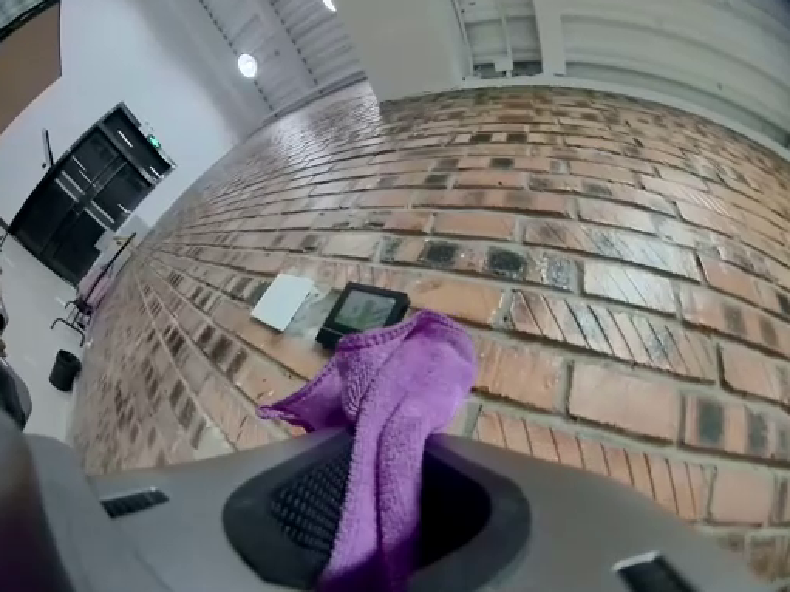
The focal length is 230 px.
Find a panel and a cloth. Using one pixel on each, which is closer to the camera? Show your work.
Panel: pixel (359, 314), depth ~ 26.6 cm
Cloth: pixel (388, 416), depth ~ 8.9 cm
Depths: 8.9 < 26.6
Closer to the camera: cloth
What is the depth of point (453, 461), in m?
0.068
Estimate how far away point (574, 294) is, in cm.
19.4
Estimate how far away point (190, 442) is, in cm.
27.6
